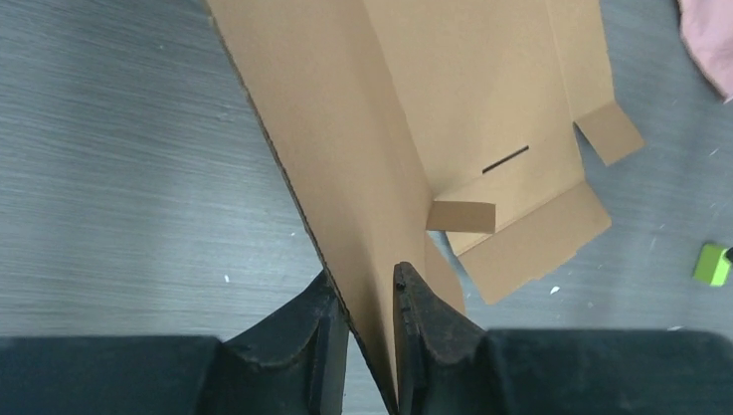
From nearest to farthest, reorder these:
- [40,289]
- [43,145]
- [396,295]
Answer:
[396,295]
[43,145]
[40,289]

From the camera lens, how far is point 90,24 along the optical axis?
1.015 feet

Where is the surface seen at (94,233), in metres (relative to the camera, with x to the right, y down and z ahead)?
(-0.214, 0.020, 0.342)

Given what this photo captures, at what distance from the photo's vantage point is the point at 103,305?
357mm

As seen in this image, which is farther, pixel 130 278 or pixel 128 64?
pixel 130 278

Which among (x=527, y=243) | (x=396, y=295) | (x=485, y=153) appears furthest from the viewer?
(x=527, y=243)

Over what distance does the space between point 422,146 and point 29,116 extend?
29.8 cm

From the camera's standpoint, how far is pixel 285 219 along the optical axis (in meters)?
0.39

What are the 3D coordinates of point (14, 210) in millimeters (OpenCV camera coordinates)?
(-262, 2, 323)

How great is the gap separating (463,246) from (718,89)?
36.8 cm

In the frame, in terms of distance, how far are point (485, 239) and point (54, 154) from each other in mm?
381

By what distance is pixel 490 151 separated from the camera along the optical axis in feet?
1.37

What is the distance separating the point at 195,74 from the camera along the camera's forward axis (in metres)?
0.34

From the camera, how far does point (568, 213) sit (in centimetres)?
46.6

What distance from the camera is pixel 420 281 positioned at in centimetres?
11.3

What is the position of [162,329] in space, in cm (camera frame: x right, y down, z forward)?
(-17.7, 10.7, 37.5)

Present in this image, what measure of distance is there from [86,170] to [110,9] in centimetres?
11.9

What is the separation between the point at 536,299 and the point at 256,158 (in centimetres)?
35.1

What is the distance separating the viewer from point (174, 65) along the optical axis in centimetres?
33.1

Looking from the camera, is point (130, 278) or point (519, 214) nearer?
point (130, 278)

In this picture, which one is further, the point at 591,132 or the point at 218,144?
the point at 591,132

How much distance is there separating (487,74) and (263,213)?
0.777 ft

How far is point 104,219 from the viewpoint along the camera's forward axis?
0.34m
